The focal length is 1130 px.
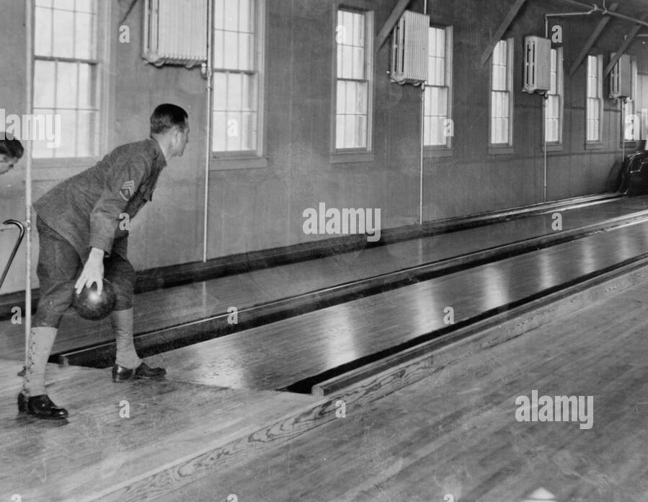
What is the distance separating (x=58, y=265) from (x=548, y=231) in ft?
30.2

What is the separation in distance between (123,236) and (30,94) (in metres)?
0.76

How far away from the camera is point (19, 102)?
7.67 meters

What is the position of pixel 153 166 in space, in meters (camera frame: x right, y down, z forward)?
(-0.72, -0.35, 4.76)

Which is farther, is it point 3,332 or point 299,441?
point 3,332

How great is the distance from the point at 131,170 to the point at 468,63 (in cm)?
1057

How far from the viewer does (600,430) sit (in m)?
4.95

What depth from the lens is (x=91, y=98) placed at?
8.48 m

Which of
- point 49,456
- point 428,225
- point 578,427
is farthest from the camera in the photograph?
point 428,225

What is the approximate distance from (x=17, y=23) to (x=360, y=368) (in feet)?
11.9

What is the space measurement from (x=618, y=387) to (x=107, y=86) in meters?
4.59

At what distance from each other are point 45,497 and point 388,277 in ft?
18.5

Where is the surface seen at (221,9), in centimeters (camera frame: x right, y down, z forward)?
(-90, -211, 991)

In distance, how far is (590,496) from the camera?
402 cm

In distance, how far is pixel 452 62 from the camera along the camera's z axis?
14.2 meters

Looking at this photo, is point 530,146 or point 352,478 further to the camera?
point 530,146

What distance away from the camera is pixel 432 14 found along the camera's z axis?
13.5m

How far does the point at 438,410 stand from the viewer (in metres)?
5.34

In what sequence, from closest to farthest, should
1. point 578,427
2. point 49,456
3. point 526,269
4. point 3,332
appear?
point 49,456
point 578,427
point 3,332
point 526,269

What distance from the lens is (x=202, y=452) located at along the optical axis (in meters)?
4.25

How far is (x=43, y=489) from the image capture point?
12.4ft

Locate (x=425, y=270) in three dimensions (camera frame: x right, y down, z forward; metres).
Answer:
(0.87, 0.16, 9.64)
